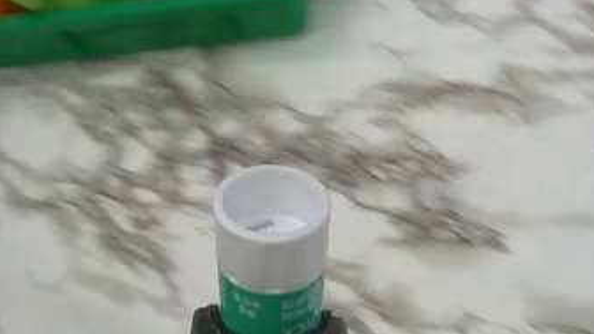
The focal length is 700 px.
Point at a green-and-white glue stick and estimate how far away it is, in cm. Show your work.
Pixel: (269, 209)
Endpoints: (221, 304), (320, 304)
Span in pixels = 320 − 221 = 99 px
Physical span ≈ 1.8 cm
Distance = focal length × physical span ÷ span in pixels = 700 × 1.8 ÷ 99 = 12.7 cm
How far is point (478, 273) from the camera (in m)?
0.377
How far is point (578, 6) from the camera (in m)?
0.411
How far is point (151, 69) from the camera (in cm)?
47.5
